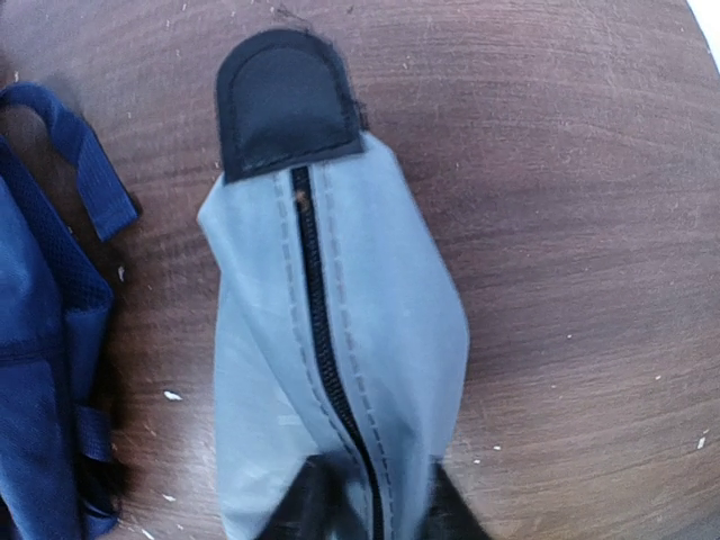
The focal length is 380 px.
(1) How far is pixel column 221, row 59 from where the picture was taken? Roughly is fine.
Solution: Approximately 0.17 m.
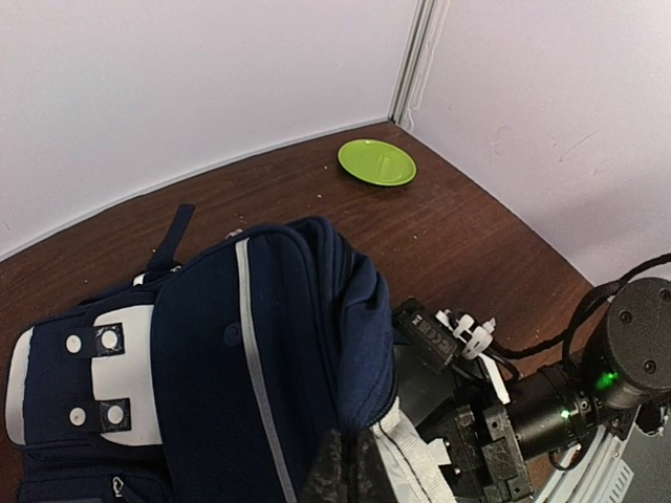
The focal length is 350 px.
(2) How far is pixel column 181, row 119 from where the picture was taken? Roughly is fine.
Solution: Approximately 0.51 m.
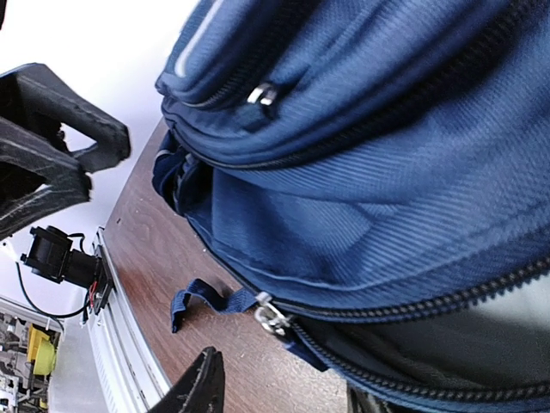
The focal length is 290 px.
(3) How far is pixel column 84, row 372 from where the picture was taken? Roughly is fine.
Solution: Approximately 0.36 m.
